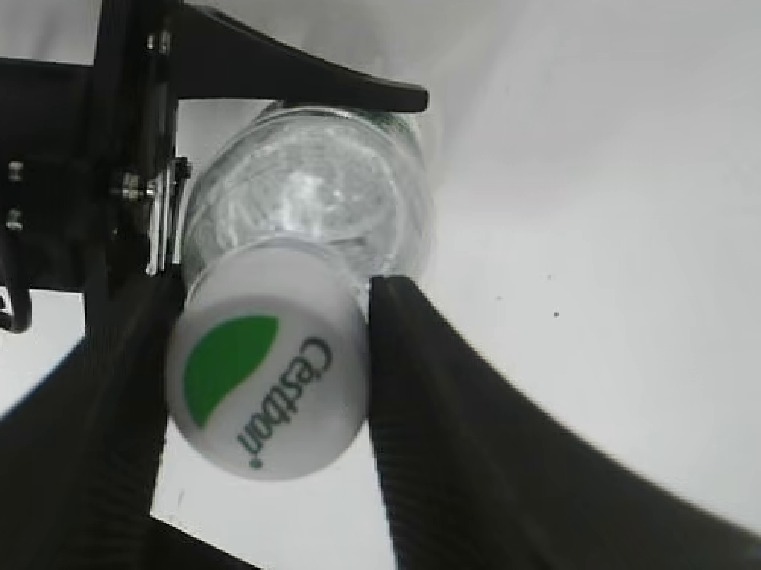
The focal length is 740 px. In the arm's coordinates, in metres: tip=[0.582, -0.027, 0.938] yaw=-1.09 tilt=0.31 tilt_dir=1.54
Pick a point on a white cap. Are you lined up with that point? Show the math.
White cap: pixel (268, 367)
Spot straight below the gripper: (271, 333)
Offset right in the picture ≈ 0.004 m
Offset up in the picture ≈ 0.004 m
Picture right, in the arm's axes = (cos(yaw), sin(yaw)) = (cos(-1.09), sin(-1.09)) = (0.462, -0.887)
Picture up, in the arm's axes = (-sin(yaw), cos(yaw)) = (0.887, 0.462)
Move = offset right × picture right + offset up × picture up = 0.004 × (0.462, -0.887) + 0.004 × (0.887, 0.462) = (0.005, -0.002) m
Goal = tip + move = (0.582, -0.027) + (0.005, -0.002) = (0.587, -0.029) m
Distance to move = √(0.005² + (-0.002)²) = 0.005 m
Lined up (within 0.02 m)? 0.005 < 0.02, so yes
